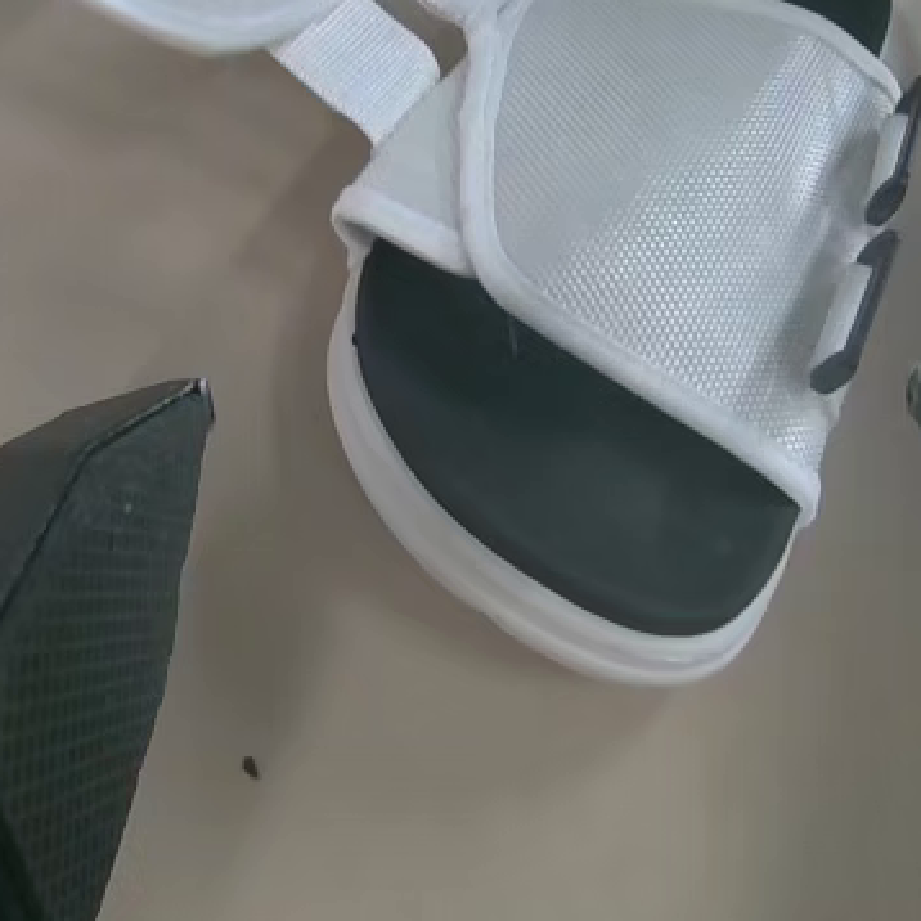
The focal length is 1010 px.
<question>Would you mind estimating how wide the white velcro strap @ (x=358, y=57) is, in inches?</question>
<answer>0.8 in</answer>
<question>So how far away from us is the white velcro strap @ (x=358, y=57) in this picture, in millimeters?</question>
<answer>171 mm</answer>
